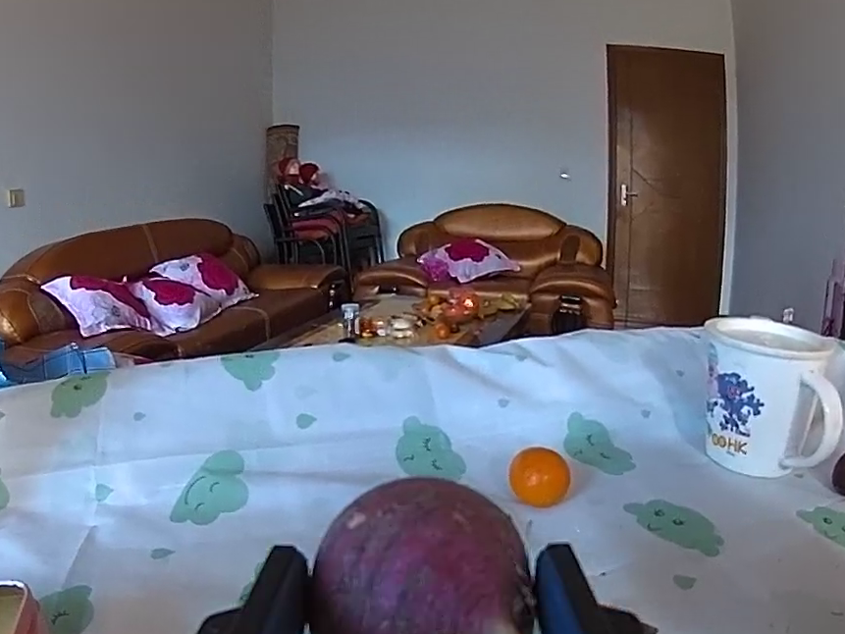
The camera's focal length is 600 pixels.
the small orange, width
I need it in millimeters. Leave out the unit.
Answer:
38
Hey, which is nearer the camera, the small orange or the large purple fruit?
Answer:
large purple fruit
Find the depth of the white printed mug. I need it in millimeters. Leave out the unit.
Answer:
350
